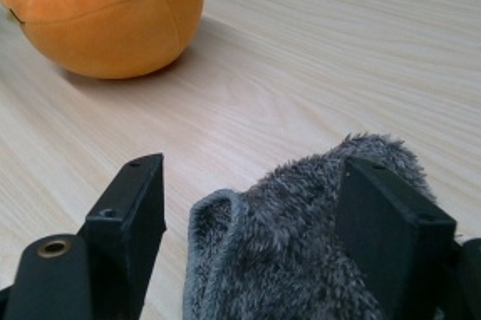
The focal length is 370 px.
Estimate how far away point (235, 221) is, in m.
0.14
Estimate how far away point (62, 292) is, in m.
0.06
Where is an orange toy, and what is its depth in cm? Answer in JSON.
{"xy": [104, 7], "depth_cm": 21.2}
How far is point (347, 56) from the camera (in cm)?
27.3
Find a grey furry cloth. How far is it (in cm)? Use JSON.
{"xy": [279, 300], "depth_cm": 13.5}
